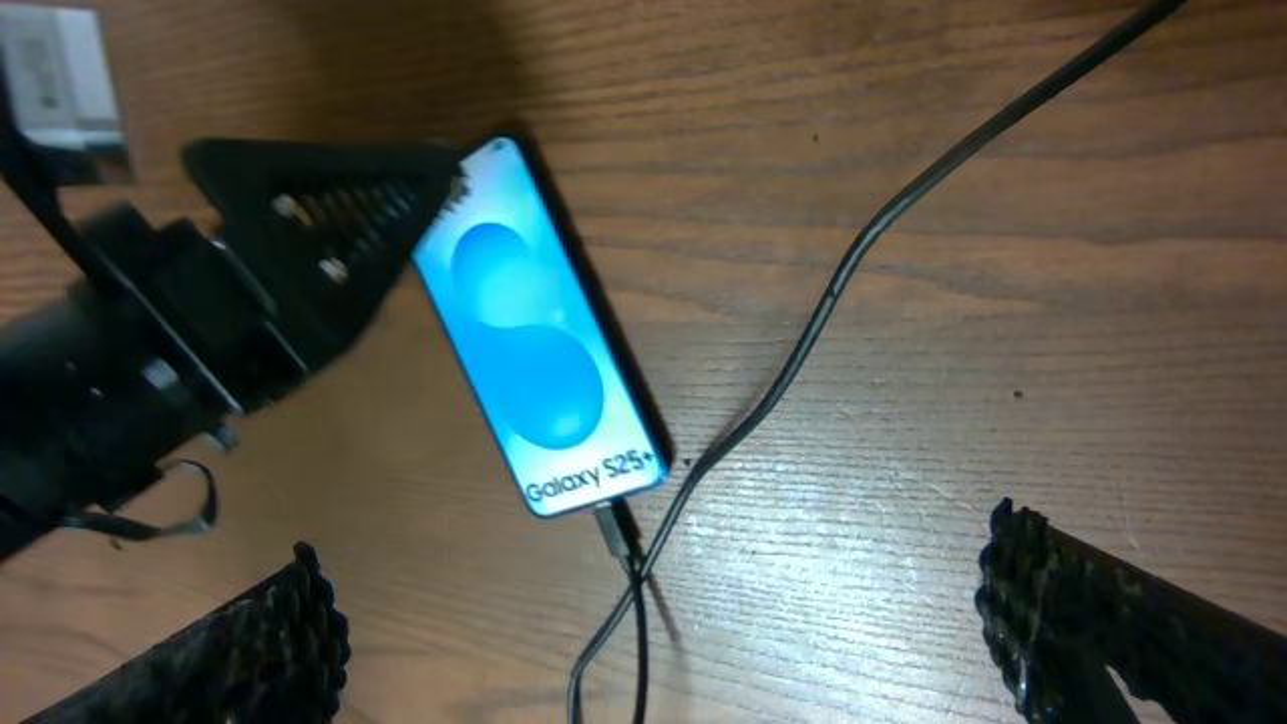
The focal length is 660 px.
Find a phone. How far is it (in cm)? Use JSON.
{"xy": [529, 322], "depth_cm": 27.2}
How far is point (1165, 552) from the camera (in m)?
0.21
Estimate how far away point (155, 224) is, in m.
0.36
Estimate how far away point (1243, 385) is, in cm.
19.7
